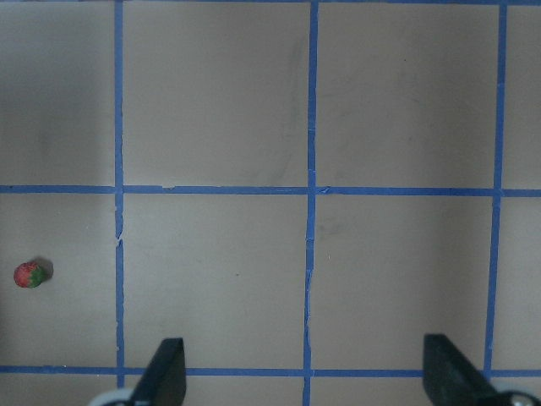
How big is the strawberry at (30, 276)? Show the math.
Physical size ≈ 3.2 cm
Opposite edges: (19, 265), (38, 284)
Apparent size = sqrt((38 - 19)^2 + (284 - 265)^2) = 27 px
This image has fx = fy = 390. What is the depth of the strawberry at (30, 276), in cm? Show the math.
Depth = focal length * physical size / apparent size = 390 * 3.2 / 27 = 46.2 cm
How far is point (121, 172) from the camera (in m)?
0.497
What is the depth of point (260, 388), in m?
0.514
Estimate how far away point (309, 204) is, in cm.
50.0
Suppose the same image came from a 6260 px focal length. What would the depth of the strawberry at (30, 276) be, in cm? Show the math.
Depth = focal length * physical size / apparent size = 6260 * 3.2 / 27 = 741.9 cm
